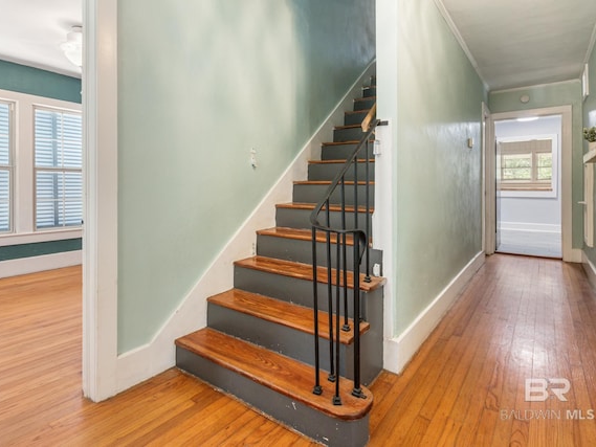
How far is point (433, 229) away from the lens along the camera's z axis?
2.76m

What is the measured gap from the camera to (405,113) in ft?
7.17

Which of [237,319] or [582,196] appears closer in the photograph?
[237,319]

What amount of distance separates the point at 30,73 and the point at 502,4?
17.4 feet

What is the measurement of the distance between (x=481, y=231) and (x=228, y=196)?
3932 millimetres

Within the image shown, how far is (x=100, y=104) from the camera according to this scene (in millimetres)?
1638

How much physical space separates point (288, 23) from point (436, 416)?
9.77 feet

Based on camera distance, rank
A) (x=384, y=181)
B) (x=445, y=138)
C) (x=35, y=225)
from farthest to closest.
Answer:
(x=35, y=225) → (x=445, y=138) → (x=384, y=181)

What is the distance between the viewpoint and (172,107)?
2006 millimetres

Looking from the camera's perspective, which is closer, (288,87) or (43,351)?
(43,351)

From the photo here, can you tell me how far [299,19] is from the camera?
3.09m

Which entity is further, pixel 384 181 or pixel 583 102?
pixel 583 102

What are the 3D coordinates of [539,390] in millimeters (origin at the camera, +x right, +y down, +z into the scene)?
(1250, 866, 1835)

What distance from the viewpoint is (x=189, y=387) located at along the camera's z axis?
6.11 ft

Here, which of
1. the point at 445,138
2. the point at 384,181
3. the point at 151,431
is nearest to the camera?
the point at 151,431

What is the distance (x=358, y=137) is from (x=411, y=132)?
3.99 ft

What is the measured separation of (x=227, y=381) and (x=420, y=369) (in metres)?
1.13

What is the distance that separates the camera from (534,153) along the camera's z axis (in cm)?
825

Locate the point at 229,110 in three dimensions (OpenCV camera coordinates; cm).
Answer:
(-46, -77, 238)

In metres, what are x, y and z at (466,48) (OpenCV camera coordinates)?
(1.81, -1.88, 3.79)

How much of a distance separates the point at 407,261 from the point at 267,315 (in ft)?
3.10

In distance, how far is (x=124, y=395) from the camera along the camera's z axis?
5.84 ft

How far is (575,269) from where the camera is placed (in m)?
4.59
